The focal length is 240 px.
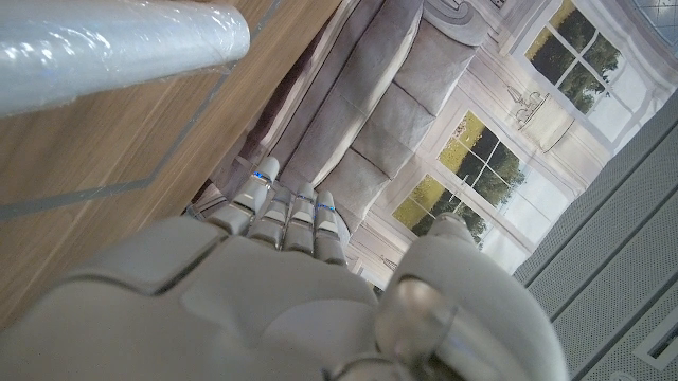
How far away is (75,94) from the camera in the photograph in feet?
0.439

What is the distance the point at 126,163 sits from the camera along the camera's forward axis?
0.295m

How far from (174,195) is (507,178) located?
86.0cm

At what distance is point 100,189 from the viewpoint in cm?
28.5

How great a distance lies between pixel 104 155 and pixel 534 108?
3.032 feet

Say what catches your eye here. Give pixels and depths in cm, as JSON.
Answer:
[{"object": "roll", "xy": [106, 48], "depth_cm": 13.7}]

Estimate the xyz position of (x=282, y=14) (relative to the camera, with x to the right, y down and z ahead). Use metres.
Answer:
(-0.094, -0.272, 0.377)

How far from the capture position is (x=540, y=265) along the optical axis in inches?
52.90

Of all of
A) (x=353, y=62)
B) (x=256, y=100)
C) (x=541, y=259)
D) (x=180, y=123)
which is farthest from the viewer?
(x=541, y=259)

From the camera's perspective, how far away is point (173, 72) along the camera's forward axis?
0.185 meters

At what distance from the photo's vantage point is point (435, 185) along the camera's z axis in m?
0.658

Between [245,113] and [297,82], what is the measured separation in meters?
0.168

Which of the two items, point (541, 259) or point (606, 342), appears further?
point (541, 259)

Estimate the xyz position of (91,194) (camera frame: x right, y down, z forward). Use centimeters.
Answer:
(-29.5, -0.4, 27.8)

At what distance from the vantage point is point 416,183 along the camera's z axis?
66.3 cm

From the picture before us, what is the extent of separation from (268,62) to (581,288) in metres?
1.633

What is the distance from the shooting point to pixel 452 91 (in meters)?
0.634

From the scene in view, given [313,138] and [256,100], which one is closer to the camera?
[256,100]
